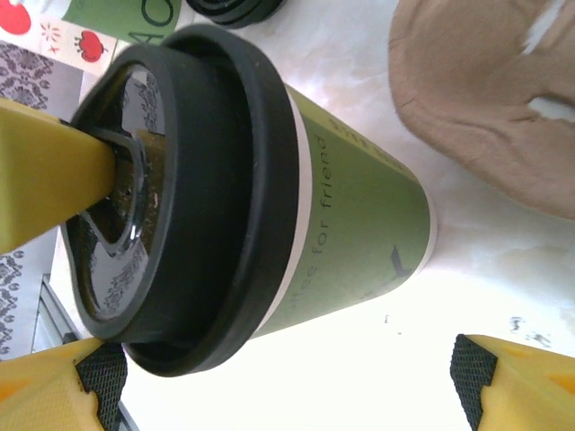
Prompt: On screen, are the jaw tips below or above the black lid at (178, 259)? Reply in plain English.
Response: In the image, the jaw tips are below the black lid at (178, 259).

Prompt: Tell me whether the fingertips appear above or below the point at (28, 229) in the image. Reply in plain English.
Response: In the image, the fingertips are below the point at (28, 229).

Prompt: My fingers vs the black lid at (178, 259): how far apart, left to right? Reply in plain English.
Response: The off-center distance of the black lid at (178, 259) from the gripper centerline is 0.8 in left.

